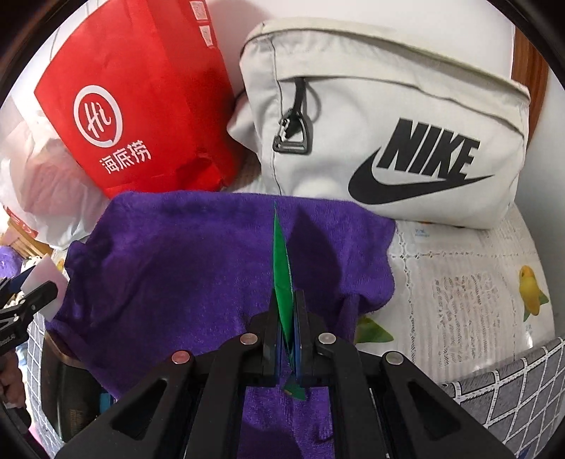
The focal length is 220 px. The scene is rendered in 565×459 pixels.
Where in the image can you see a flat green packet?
[281,261]

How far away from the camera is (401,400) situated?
0.137 ft

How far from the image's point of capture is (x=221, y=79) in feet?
0.631

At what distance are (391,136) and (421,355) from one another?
0.168m

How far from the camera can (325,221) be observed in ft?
0.552

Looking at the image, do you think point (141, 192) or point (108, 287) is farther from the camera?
point (141, 192)

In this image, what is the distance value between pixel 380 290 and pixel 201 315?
14.4 centimetres

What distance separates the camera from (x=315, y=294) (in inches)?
6.14

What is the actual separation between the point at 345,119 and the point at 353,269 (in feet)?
0.355

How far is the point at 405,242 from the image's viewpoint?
180 millimetres

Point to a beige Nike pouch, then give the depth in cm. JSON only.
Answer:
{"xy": [406, 141], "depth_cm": 13.1}

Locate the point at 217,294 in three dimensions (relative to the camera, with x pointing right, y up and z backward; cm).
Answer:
(-6.0, -4.7, -17.8)

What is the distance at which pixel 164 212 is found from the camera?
22.7 cm

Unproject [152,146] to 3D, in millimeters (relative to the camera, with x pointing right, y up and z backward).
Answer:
(-141, 97, -179)

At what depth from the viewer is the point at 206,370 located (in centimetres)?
6.1

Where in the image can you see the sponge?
[46,279]

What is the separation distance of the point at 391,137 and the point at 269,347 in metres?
0.153

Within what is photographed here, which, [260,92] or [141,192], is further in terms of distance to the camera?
[141,192]

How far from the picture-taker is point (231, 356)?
0.062 m

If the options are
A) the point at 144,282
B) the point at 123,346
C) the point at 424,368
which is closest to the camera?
the point at 424,368
